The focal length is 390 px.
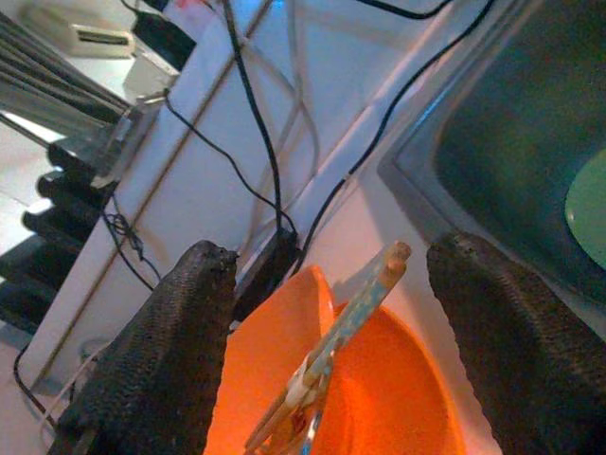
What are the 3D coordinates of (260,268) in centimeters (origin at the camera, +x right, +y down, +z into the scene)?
(-5.7, 5.1, 48.0)

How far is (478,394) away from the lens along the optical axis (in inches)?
3.20

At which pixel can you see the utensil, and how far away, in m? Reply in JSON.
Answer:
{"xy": [336, 332], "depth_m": 0.120}

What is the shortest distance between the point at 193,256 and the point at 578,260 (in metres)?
0.354

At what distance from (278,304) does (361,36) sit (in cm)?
30.6

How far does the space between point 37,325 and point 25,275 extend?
96 millimetres

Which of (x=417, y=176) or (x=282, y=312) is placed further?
(x=417, y=176)

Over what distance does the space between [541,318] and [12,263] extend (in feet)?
2.292

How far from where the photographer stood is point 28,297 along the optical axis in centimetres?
61.9

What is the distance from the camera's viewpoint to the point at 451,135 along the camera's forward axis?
1.139ft

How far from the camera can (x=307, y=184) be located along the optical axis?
48.8cm

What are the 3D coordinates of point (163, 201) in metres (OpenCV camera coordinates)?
(-0.181, -0.034, 0.484)

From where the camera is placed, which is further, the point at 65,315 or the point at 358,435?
the point at 65,315

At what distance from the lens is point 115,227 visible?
0.465 meters

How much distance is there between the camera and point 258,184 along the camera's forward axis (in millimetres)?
470

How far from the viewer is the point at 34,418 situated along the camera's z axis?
581 mm

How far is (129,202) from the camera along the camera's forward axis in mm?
476

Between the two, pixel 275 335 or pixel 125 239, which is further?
pixel 125 239

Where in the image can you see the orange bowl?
(379,399)
